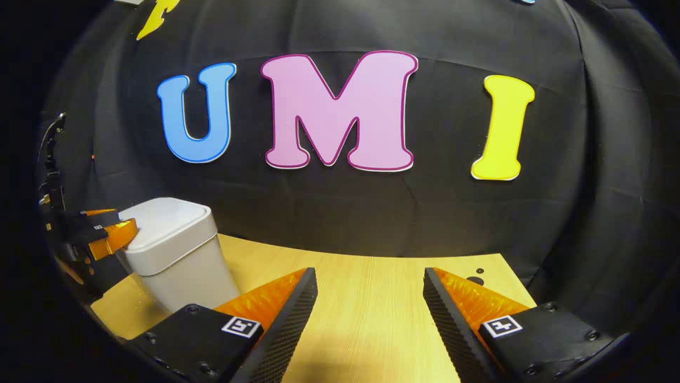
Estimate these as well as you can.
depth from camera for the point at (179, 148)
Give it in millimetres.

646 millimetres

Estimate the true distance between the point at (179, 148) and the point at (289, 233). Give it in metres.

0.532 metres

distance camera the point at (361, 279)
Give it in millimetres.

632 millimetres

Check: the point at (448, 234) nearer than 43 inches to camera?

Yes

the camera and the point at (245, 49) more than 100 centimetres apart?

No

